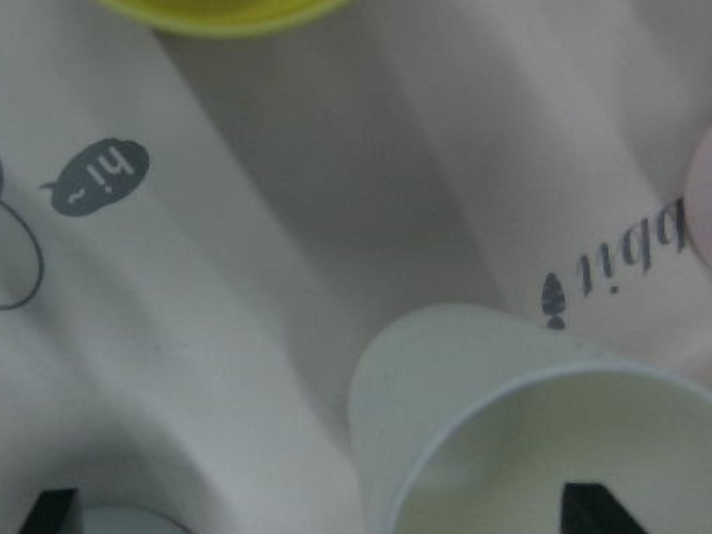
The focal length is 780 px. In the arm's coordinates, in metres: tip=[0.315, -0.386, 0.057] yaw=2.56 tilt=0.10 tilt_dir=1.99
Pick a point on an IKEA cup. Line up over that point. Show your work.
IKEA cup: pixel (506, 492)
Where the gripper would land: (281, 392)
Gap right in the picture ≈ 0.062 m
Gap up in the picture ≈ -0.027 m
Picture right, in the arm's axes = (cos(yaw), sin(yaw)) = (cos(2.56), sin(2.56)) = (-0.836, 0.549)
Picture up, in the arm's axes = (-sin(yaw), cos(yaw)) = (-0.549, -0.836)
Move = gap right · picture right + gap up · picture up = 0.062 · (-0.836, 0.549) + (-0.027) · (-0.549, -0.836) = (-0.037, 0.057) m
Goal = tip + move = (0.315, -0.386) + (-0.037, 0.057) = (0.278, -0.329) m
Distance to move = √((-0.037)² + 0.057²) = 0.068 m
Lined up before the move (within 0.02 m)? 0.068 ≥ 0.02, so no
